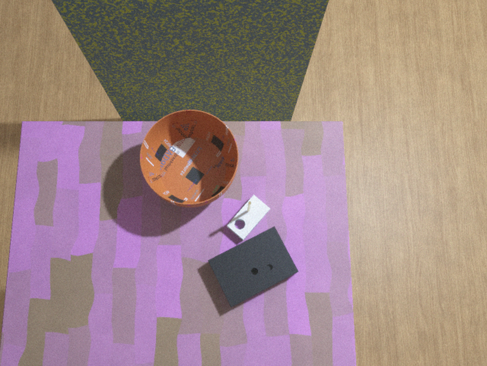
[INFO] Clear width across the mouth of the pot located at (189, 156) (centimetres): 16cm
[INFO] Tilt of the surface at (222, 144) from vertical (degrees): 26°
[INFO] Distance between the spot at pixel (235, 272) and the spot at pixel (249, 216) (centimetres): 10cm
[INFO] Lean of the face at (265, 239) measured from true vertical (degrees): 90°
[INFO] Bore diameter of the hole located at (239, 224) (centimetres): 2cm
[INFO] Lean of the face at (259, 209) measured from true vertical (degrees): 90°
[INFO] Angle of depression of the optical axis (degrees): 76°
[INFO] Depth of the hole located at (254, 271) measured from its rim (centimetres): 1cm
